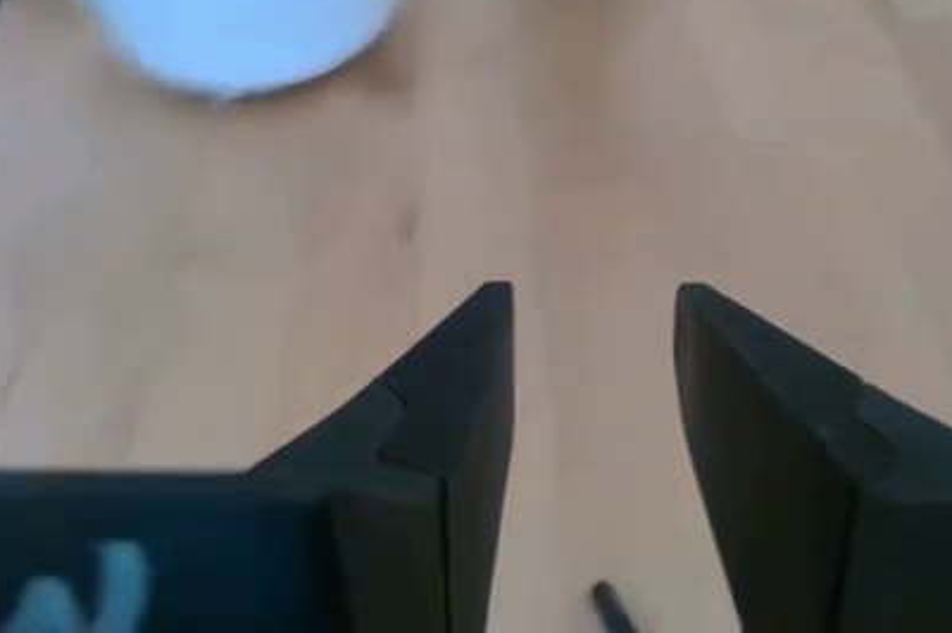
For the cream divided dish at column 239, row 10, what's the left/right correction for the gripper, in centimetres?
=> left: 12.3
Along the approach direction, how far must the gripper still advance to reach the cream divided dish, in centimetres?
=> 22.3
